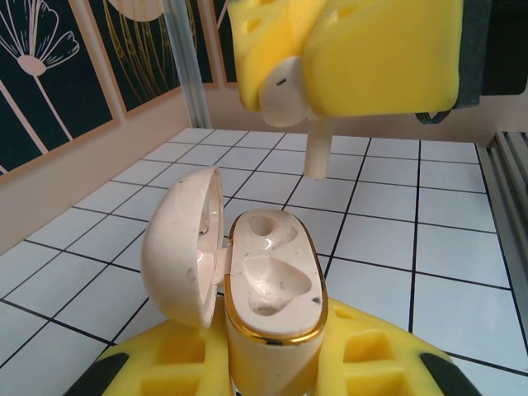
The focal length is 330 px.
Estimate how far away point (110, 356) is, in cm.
6.3
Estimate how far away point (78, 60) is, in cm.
60.1
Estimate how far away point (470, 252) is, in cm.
40.8
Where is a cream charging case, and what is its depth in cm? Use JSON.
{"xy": [268, 270], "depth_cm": 7.7}
